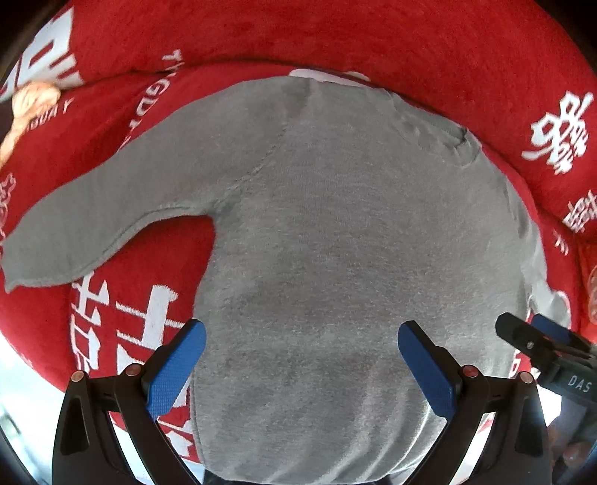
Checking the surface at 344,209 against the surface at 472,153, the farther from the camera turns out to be the surface at 472,153.
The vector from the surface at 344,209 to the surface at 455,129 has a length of 22 centimeters.
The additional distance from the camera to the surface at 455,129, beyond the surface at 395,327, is 6 centimeters.
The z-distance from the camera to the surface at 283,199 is 16 centimeters.
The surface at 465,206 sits 20 centimeters from the camera.
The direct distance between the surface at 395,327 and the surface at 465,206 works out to 15 centimeters.
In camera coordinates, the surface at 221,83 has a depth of 20 centimeters.
